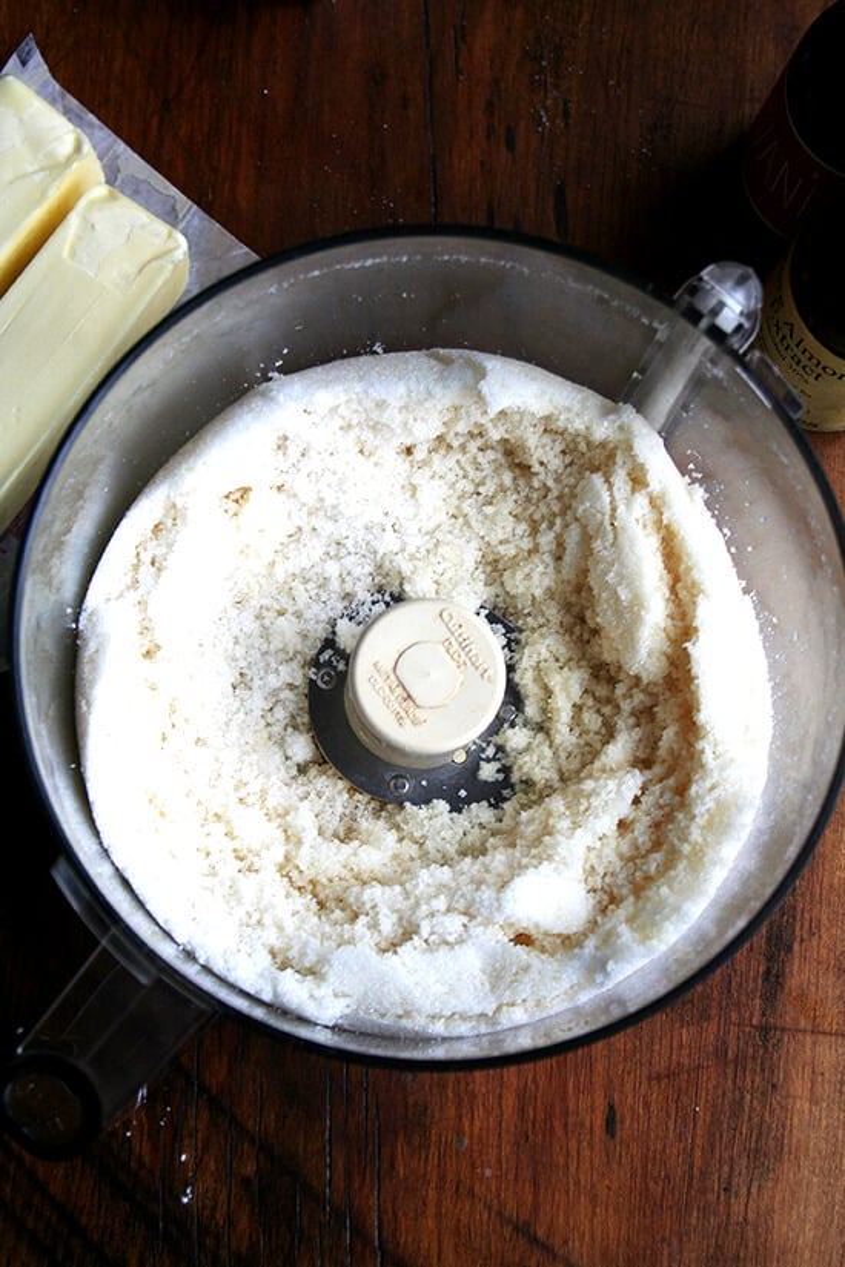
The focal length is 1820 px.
- would the white granulated sugar be more than 110 mm across
- yes
